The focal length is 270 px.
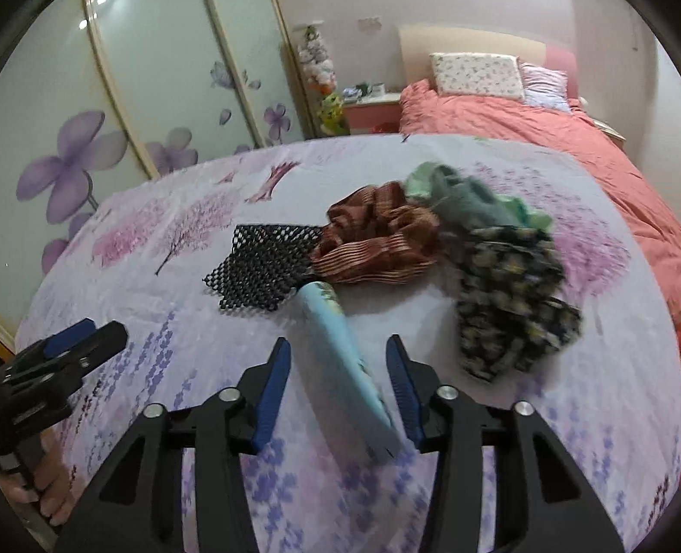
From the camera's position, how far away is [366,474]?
0.319ft

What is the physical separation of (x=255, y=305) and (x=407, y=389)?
12.3cm

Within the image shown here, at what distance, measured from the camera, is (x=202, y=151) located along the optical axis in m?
1.020

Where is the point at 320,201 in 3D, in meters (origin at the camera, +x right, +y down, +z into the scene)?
(-0.019, -0.072, 0.247)

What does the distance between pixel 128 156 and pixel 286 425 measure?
1005mm

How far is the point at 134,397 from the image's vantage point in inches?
5.44

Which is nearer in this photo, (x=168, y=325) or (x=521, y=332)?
(x=521, y=332)

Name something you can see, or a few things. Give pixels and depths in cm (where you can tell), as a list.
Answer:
- black floral scrunchie (513, 298): 10.0 cm
- light blue tube (340, 363): 11.7 cm
- brown striped scrunchie (375, 242): 14.9 cm
- green cloth (465, 199)
- floral sheet (167, 298): 20.0 cm

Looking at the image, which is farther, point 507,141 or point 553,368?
point 507,141

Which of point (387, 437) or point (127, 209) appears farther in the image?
point (127, 209)

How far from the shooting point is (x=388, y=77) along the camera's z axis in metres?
1.576

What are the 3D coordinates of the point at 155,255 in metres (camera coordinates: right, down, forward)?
(-0.212, -0.024, 0.252)

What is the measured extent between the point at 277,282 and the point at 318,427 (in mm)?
96

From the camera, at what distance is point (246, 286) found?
0.181m

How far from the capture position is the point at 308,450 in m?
0.109

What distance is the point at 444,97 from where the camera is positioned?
1.272m

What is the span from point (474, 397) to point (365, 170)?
24.3cm

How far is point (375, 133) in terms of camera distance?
1.585 m
